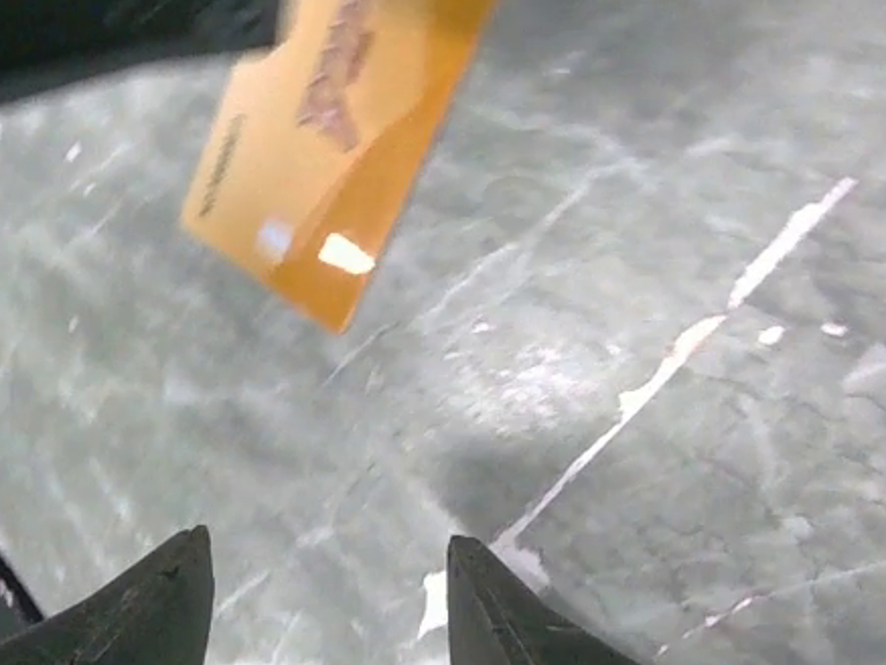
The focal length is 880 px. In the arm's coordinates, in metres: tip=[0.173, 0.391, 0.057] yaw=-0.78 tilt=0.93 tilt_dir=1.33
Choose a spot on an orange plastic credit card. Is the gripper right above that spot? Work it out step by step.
Orange plastic credit card: pixel (333, 108)
Going straight down, the gripper lands at: (441, 517)
Error right in the image ≈ -0.024 m
Error up in the image ≈ 0.084 m
Image right, in the arm's axes = (cos(yaw), sin(yaw)) = (cos(-0.78), sin(-0.78)) = (0.711, -0.703)
Image up, in the arm's axes = (-sin(yaw), cos(yaw)) = (0.703, 0.711)
Move = error right * image right + error up * image up = -0.024 * (0.711, -0.703) + 0.084 * (0.703, 0.711) = (0.042, 0.077) m
New position = tip + move = (0.173, 0.391) + (0.042, 0.077) = (0.215, 0.468) m
Length of the move = sqrt(0.042^2 + 0.077^2) = 0.088 m
Lined up (within 0.02 m)? 0.088 >= 0.02, so no
